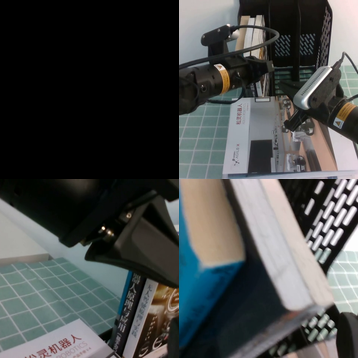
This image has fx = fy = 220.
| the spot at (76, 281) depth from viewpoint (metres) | 0.577 |
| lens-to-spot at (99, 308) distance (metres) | 0.499 |
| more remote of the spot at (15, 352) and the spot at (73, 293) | spot at (73, 293) |
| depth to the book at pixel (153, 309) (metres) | 0.214 |
